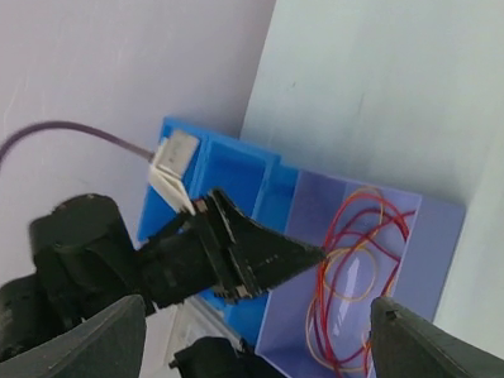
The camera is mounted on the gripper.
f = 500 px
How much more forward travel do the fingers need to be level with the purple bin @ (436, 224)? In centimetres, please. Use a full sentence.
The gripper's remaining advance to be level with the purple bin @ (436, 224) is 22 cm.
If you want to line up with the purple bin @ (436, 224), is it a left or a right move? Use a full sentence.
Measured against the claw, the purple bin @ (436, 224) lies right.
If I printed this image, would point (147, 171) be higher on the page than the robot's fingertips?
Yes.
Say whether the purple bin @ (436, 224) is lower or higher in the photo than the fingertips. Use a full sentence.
The purple bin @ (436, 224) is higher in the photo.
